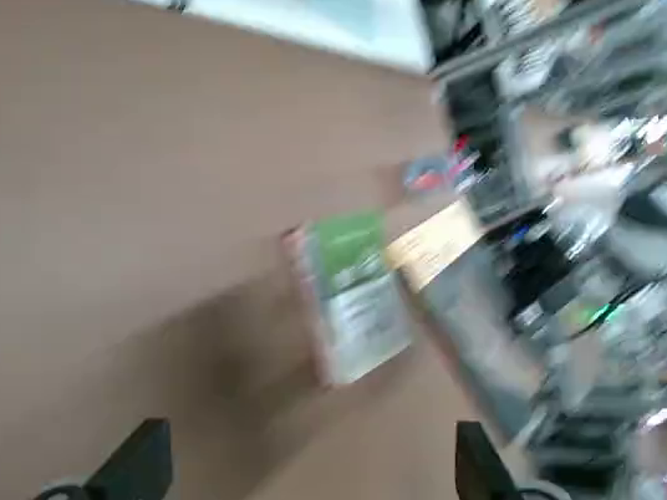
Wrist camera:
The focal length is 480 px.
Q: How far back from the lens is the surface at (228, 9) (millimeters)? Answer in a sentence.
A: The depth of the surface at (228, 9) is 661 millimeters.
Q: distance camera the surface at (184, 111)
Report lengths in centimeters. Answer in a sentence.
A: The distance from the camera to the surface at (184, 111) is 57.9 centimeters.
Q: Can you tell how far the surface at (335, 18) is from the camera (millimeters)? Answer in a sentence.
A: Along the camera's viewing axis, the surface at (335, 18) is 856 millimeters out.
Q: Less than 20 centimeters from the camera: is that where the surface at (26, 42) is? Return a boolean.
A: False
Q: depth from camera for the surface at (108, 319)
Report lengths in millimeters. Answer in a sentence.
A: The surface at (108, 319) is at a depth of 468 millimeters.
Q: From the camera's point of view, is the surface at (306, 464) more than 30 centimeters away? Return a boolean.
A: True
